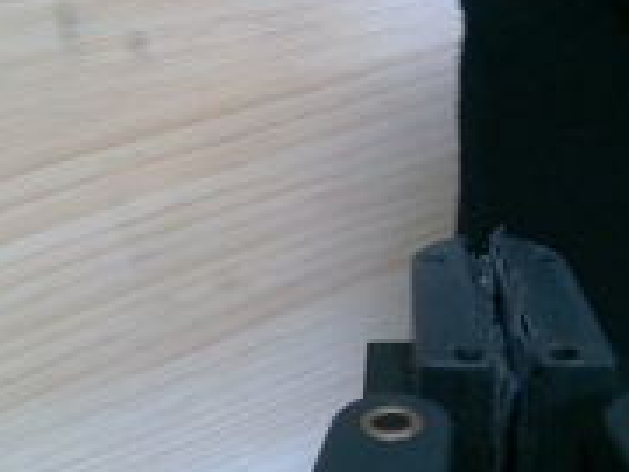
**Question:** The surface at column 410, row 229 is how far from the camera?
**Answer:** 22.5 centimetres, roughly.

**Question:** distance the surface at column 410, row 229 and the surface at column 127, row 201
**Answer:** Close to 8.3 centimetres.

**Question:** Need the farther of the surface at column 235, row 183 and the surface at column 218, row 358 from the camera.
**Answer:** I think the surface at column 235, row 183.

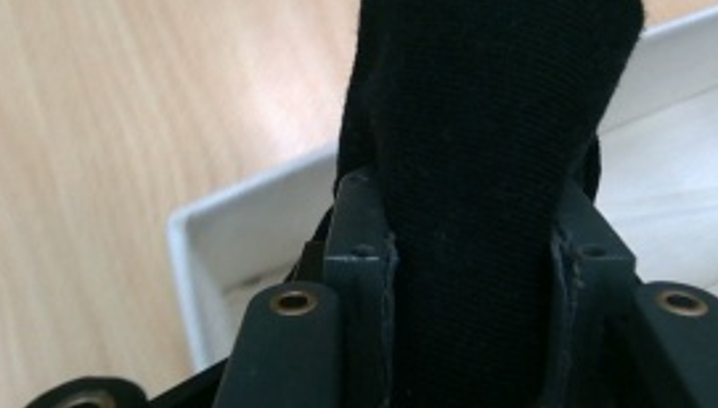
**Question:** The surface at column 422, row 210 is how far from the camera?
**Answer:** 8.1 centimetres, roughly.

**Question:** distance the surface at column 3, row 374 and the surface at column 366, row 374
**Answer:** Close to 24.2 centimetres.

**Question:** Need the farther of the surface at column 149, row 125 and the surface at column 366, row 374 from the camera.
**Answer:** I think the surface at column 149, row 125.

